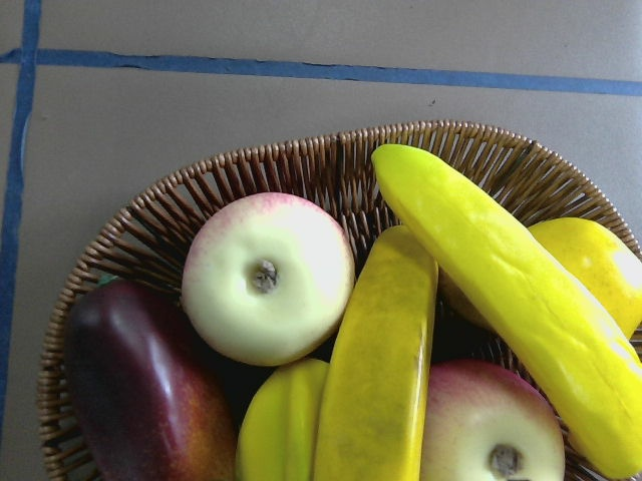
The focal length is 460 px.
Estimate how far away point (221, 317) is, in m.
0.186
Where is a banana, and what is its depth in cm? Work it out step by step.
Position in the image: (375, 391)
Edges: (333, 350), (429, 360)
Size in the image = √((429 − 333)² + (360 − 350)²) = 97 px
Real size ≈ 3.8 cm
Depth = focal length × real size ÷ size in the image = 460 × 3.8 ÷ 97 = 18.0 cm
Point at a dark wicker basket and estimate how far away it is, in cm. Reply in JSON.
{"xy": [141, 245], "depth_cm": 23.8}
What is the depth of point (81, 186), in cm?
25.6
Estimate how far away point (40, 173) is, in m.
0.254
